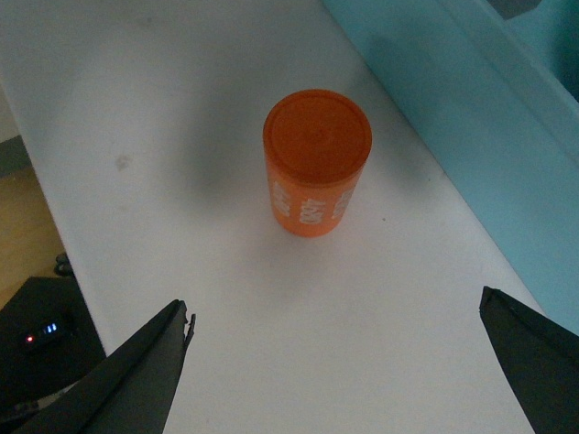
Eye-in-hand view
Estimate how far from the lens point column 491, row 25 is. Answer in centimetres. 13.8 centimeters.
Please report the distance between the lens and point column 293, row 176. Answer in centimetres. 14.4 centimeters.
Camera-to-point column 536, row 259 range, in centimetres? 18.1 centimeters.
between point column 433, row 422 and point column 32, row 73 which is further from camera Point column 32, row 73.
